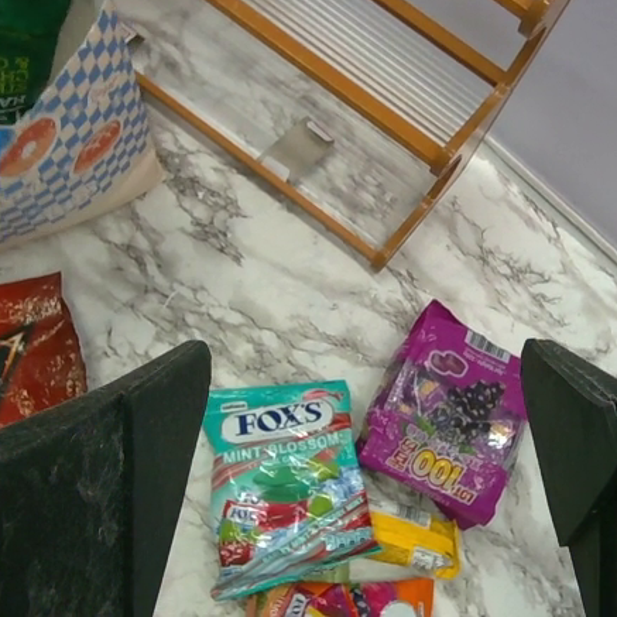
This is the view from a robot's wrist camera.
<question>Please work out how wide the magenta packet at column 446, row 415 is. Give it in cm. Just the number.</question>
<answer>13</answer>
